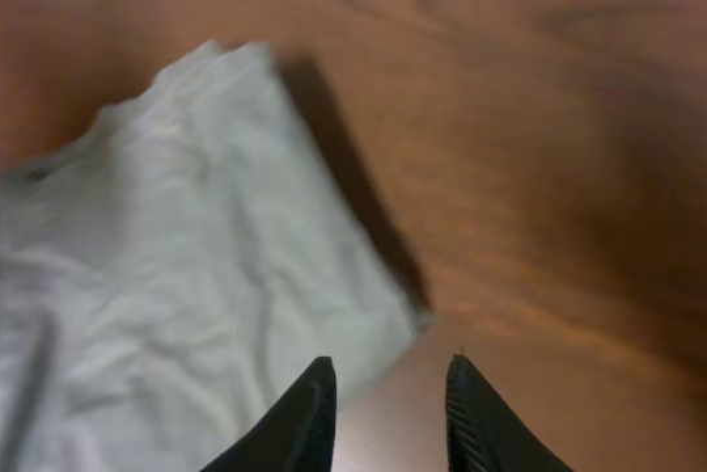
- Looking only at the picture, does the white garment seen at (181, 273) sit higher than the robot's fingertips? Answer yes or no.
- Yes.
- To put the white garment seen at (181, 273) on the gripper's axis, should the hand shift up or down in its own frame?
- Go down.
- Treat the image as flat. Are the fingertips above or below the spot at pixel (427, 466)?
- In the image, the fingertips are above the spot at pixel (427, 466).
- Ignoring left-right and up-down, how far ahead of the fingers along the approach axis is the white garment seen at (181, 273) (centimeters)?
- 15.7 cm in the pointing direction.
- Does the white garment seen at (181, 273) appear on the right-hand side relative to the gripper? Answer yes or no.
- No.
